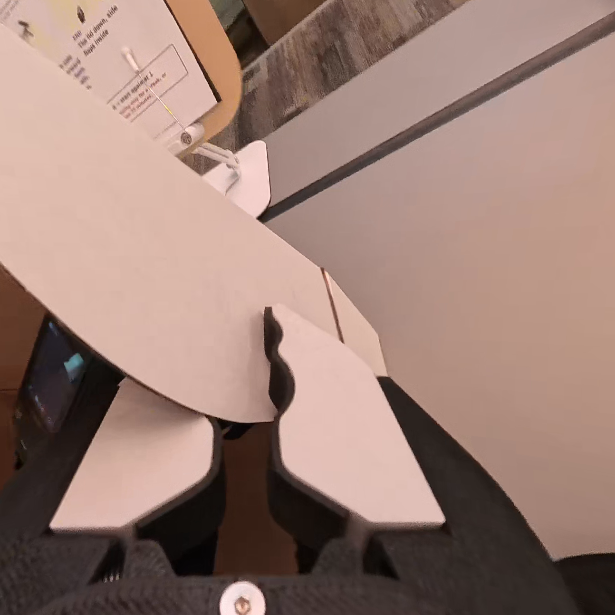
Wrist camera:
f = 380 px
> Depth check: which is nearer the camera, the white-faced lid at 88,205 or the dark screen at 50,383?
The white-faced lid
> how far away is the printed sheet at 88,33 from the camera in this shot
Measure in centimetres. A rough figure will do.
36 centimetres
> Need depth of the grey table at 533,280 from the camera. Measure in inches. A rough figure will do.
12 inches
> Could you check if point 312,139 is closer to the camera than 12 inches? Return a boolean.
False
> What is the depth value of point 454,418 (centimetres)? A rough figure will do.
28 centimetres
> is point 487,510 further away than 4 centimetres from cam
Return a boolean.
True
